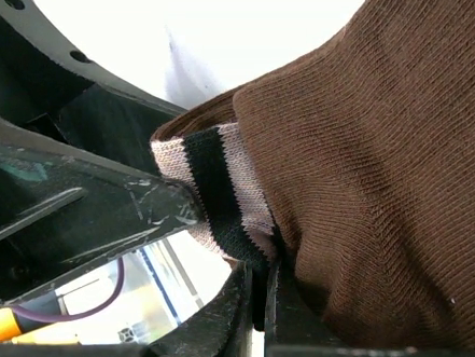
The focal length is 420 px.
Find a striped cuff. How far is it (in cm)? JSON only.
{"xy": [210, 161], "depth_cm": 12.8}
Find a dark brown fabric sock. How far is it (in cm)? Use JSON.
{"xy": [433, 152], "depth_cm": 8.0}
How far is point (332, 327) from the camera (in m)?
0.109
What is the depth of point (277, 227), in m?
0.130
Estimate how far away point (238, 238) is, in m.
0.135
